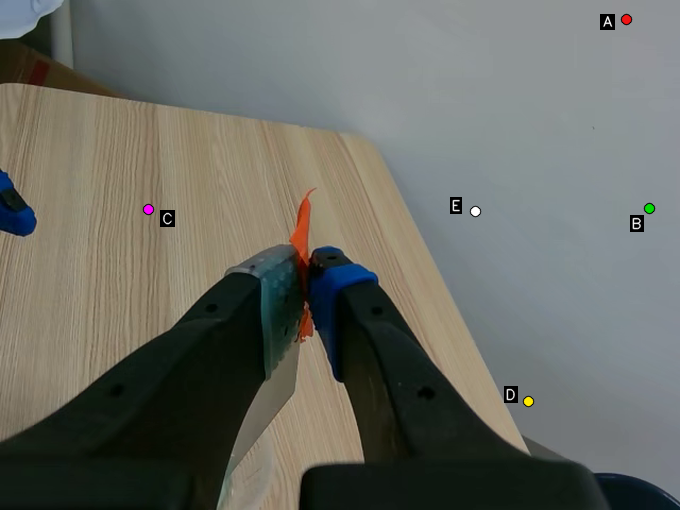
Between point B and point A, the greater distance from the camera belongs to point B.
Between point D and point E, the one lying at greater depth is point D.
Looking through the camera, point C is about 517 millimeters away.
